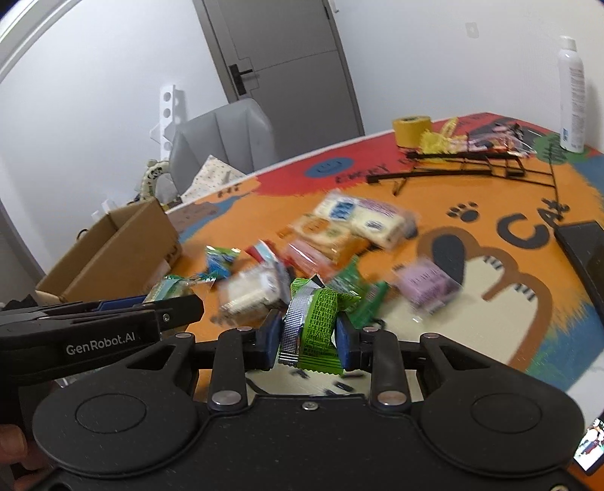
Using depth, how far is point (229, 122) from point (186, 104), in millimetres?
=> 953 millimetres
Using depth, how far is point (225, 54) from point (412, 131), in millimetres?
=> 1724 millimetres
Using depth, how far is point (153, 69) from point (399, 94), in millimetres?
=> 1650 millimetres
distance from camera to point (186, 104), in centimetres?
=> 168.0 centimetres
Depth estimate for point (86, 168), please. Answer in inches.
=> 66.4 inches
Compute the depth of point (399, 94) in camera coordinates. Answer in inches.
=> 49.2 inches
